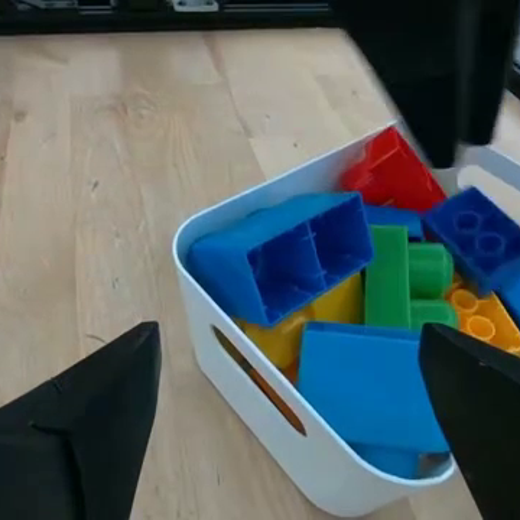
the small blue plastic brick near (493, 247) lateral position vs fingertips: 11 cm to the right
